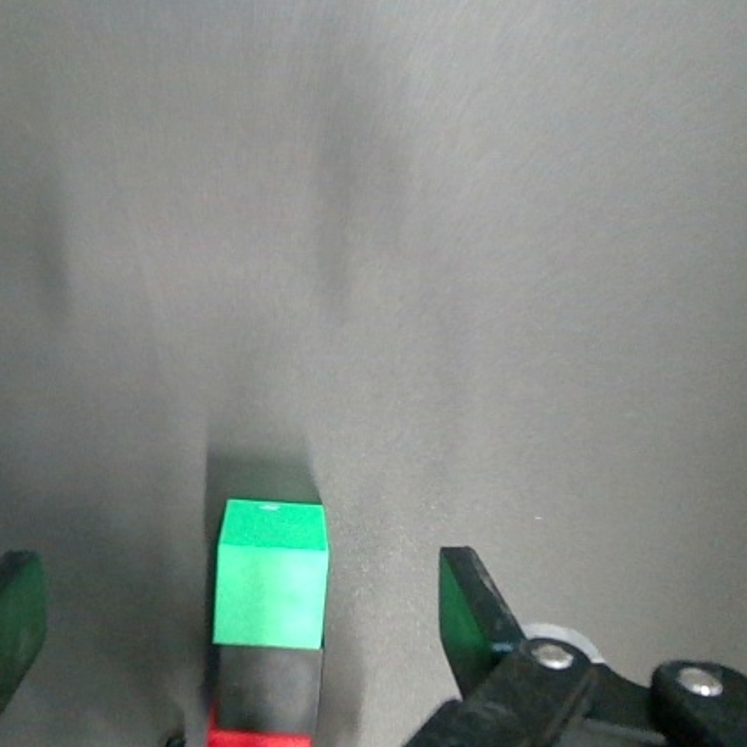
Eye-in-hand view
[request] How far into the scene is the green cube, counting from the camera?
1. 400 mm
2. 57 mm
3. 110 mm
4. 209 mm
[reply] 4.
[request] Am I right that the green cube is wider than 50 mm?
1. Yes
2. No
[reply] 2.
